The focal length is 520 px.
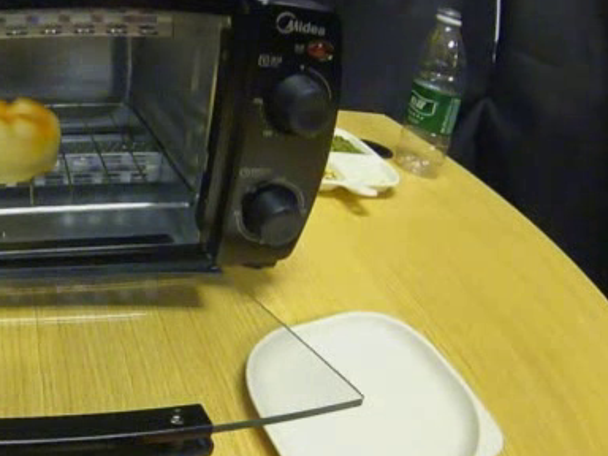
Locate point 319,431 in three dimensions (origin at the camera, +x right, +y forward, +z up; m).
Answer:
(0.016, 0.233, -0.107)

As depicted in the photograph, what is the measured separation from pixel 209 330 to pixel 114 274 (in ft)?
0.21

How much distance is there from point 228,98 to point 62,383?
175 millimetres

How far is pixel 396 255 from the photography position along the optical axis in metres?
0.40

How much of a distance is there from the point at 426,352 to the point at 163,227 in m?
0.18

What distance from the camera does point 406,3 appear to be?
2.599 feet

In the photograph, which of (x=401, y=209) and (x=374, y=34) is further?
(x=374, y=34)

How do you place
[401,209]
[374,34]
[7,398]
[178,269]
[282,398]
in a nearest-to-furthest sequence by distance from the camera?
1. [7,398]
2. [282,398]
3. [178,269]
4. [401,209]
5. [374,34]

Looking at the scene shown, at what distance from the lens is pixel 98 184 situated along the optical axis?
29.9 cm

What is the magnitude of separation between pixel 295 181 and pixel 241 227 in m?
0.04

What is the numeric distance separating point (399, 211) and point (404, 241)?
0.06 meters

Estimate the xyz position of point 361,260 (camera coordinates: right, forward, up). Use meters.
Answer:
(0.044, 0.379, -0.025)

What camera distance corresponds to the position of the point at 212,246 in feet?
0.94

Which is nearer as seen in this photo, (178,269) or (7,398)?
(7,398)

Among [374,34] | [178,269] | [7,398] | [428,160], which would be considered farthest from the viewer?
[374,34]

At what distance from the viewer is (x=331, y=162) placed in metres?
0.48

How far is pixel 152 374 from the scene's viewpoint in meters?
0.23

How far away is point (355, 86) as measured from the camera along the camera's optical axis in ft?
2.72

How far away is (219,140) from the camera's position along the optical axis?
0.826 feet

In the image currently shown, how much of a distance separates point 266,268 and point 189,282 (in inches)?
2.24

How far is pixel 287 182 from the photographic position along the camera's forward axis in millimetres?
278

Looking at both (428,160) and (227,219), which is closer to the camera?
(227,219)

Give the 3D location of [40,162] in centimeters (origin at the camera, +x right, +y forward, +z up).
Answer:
(-15.7, 27.6, 4.8)
